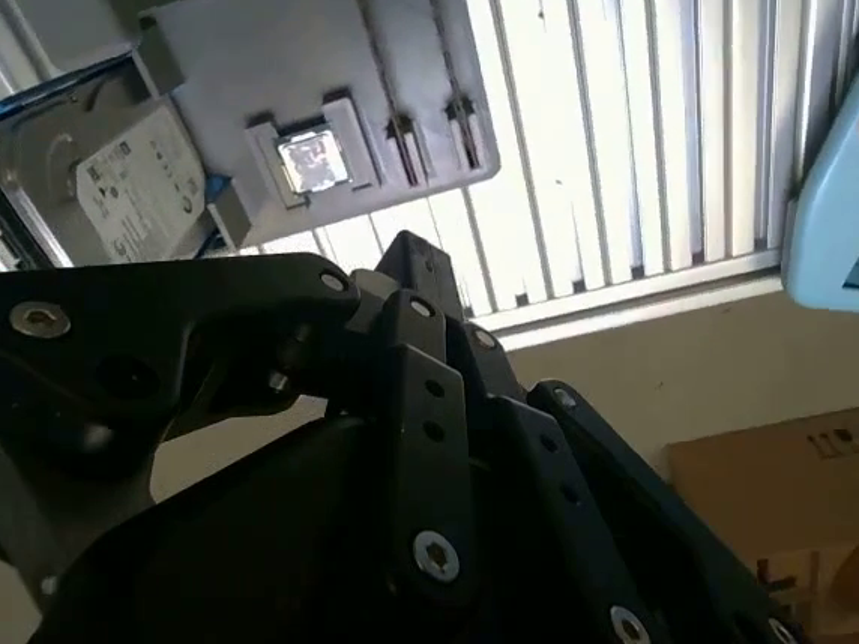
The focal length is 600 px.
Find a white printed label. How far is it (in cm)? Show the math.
Position in the image: (141, 186)
Edge pixels: (116, 138), (176, 246)
Apparent size = √((176 − 116)² + (246 − 138)²) = 124 px
True size ≈ 5.8 cm
Distance from the camera = focal length × true size ÷ apparent size = 600 × 5.8 ÷ 124 = 28.1 cm
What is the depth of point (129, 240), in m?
0.269
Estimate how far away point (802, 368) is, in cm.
127.6
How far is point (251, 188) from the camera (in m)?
0.363
